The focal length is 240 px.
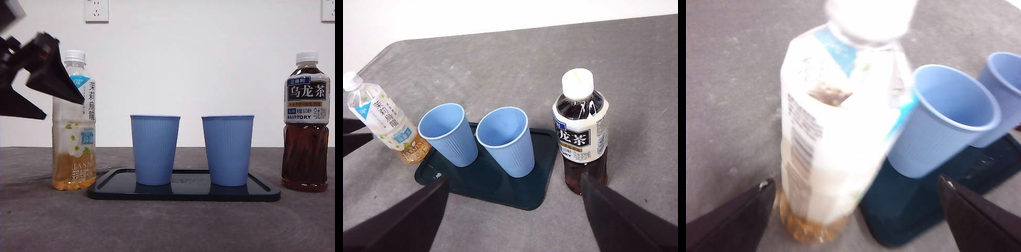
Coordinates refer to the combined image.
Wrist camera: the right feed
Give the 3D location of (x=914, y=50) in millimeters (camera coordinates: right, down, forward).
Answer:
(114, -153, 478)

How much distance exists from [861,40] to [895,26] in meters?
0.01

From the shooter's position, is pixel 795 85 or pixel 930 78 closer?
pixel 795 85

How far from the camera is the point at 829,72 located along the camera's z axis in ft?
0.30

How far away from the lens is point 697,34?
354 millimetres

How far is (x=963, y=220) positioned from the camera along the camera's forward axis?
9.7 centimetres

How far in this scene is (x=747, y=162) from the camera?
24.9 cm

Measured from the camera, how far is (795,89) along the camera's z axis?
0.305 feet

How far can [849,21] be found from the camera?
82 mm

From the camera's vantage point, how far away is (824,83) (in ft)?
0.30

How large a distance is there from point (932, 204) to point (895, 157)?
6.5cm

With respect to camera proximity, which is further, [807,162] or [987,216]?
[807,162]

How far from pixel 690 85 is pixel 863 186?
269mm

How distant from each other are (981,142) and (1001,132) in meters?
0.03

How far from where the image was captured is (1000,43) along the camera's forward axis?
597mm

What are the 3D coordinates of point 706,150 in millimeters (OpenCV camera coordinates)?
(-156, 25, 247)

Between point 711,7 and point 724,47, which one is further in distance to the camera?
point 711,7
